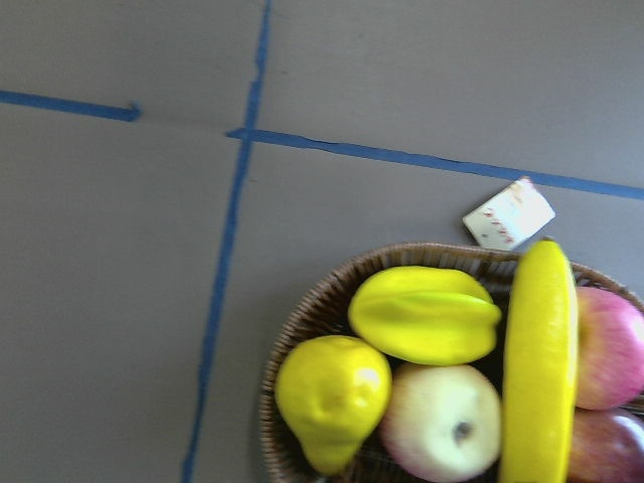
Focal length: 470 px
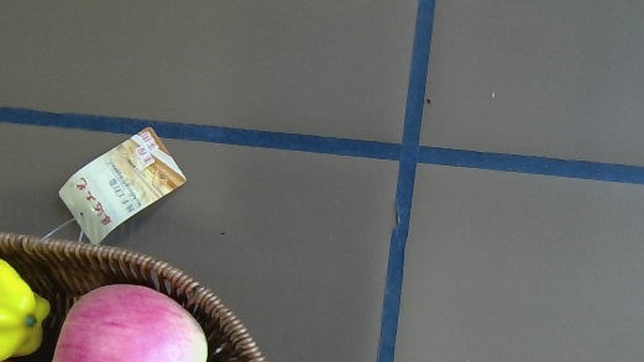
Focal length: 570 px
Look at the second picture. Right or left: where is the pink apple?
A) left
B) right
A)
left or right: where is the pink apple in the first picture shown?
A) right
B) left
A)
